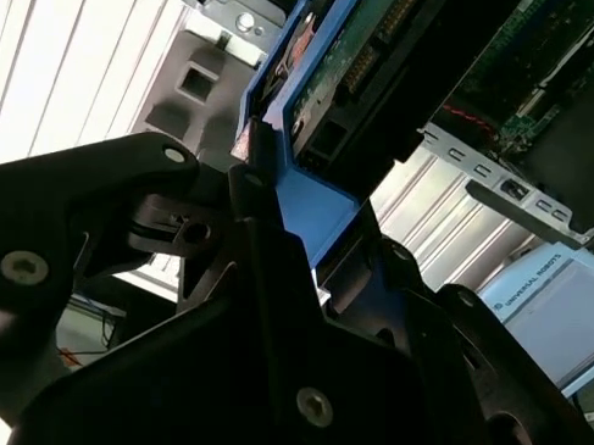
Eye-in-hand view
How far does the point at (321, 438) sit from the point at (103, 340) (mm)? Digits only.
1610
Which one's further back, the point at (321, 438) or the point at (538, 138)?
point at (538, 138)
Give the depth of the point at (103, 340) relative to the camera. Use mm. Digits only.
1507
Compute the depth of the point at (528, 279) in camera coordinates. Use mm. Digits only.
536
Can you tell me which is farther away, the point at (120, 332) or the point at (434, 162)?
point at (120, 332)
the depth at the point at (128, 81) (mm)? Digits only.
440
